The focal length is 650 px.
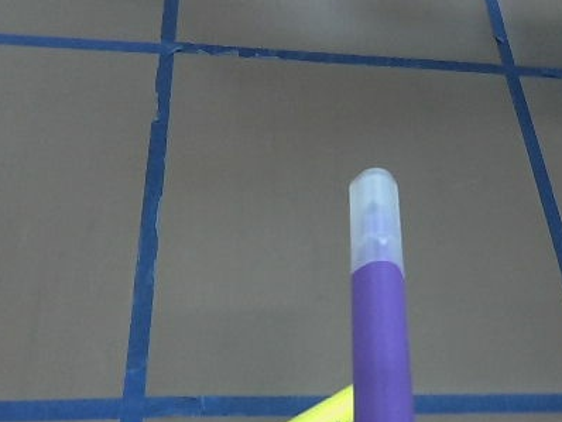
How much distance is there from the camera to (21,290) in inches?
13.50

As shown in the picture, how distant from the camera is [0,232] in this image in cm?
36.1

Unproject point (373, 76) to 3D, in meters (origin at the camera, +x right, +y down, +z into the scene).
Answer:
(0.064, -0.093, 0.453)

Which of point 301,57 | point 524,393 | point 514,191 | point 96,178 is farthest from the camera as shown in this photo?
point 301,57

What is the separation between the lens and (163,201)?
38.1cm

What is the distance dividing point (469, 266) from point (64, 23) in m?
0.31

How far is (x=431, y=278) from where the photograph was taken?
368 mm

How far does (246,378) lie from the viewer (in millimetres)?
326

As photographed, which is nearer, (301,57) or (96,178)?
(96,178)

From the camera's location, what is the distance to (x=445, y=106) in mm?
444

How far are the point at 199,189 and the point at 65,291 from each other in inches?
3.67

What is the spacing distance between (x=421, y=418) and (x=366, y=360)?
0.591 feet

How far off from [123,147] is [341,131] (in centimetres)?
13.4

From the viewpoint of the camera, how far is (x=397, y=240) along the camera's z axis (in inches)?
7.45

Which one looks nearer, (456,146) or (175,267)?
(175,267)

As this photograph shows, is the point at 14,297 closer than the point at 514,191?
Yes

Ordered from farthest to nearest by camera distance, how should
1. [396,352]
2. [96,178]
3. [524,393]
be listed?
[96,178] → [524,393] → [396,352]

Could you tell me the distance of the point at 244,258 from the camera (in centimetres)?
36.4

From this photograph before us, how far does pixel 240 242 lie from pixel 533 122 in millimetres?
226

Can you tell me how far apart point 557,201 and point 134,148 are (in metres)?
0.27

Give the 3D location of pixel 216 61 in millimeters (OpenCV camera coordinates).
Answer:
(-42, -99, 446)

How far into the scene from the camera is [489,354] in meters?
0.34

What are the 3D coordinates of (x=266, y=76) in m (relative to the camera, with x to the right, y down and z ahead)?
(-0.009, -0.089, 0.443)
